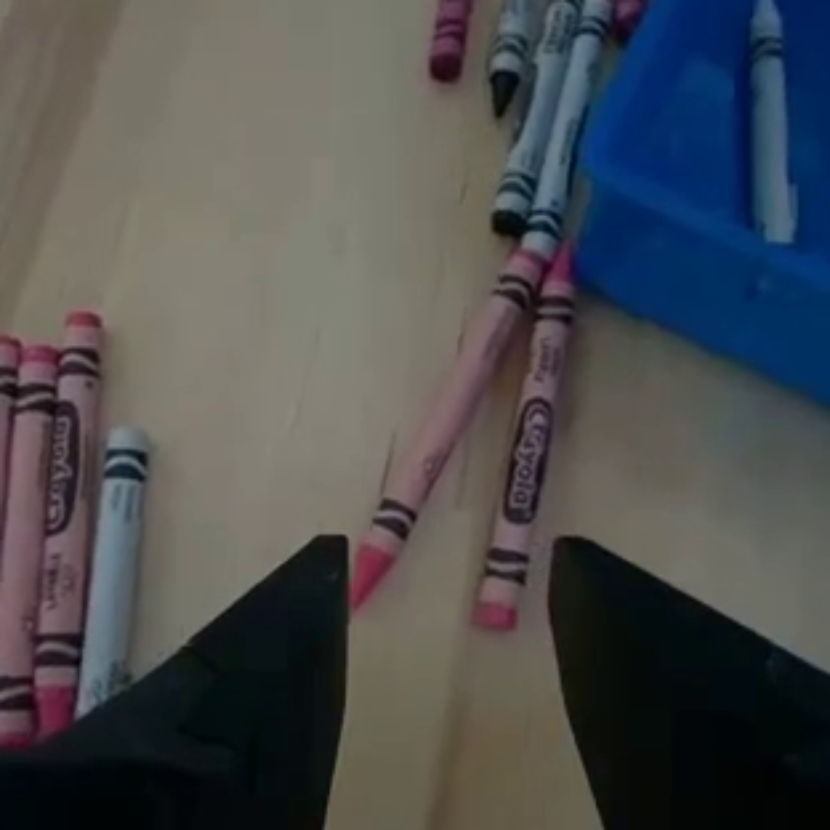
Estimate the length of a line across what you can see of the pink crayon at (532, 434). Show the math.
Real span ~ 9.1 cm
Endpoints: (493, 629), (570, 246)
Apparent span = sqrt((570 - 493)**2 + (629 - 246)**2) = 391 px
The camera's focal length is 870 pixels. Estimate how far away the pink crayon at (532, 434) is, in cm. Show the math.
Distance = focal length * real span / apparent span = 870 * 9.1 / 391 = 20.2 cm
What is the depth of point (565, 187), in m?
0.21
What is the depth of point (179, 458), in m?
0.19
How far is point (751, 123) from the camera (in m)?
0.22
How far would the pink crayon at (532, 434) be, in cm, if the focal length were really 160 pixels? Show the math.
Distance = focal length * real span / apparent span = 160 * 9.1 / 391 = 3.7 cm
